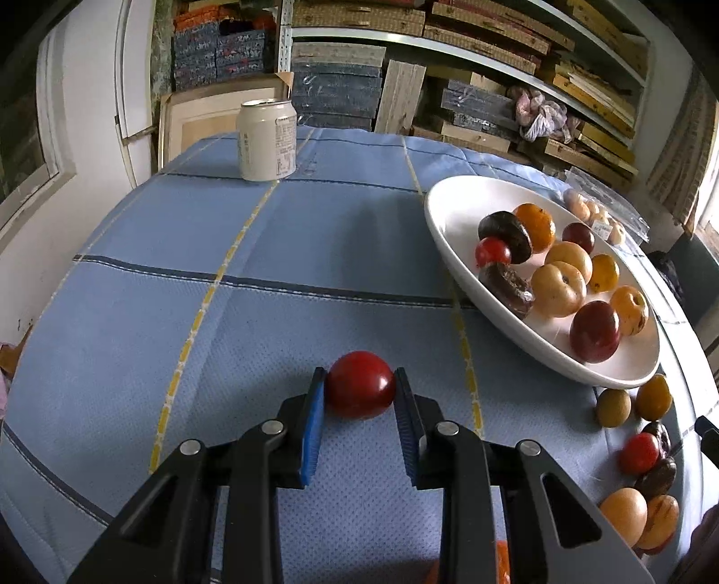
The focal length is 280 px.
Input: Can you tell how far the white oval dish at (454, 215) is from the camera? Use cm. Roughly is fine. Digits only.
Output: 22
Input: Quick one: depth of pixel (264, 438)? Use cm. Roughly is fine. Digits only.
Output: 7
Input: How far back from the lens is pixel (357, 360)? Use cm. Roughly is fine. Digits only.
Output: 11
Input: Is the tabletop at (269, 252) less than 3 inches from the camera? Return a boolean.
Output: false
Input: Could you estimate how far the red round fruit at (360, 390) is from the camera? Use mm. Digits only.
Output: 104
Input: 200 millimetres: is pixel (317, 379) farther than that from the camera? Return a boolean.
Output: false
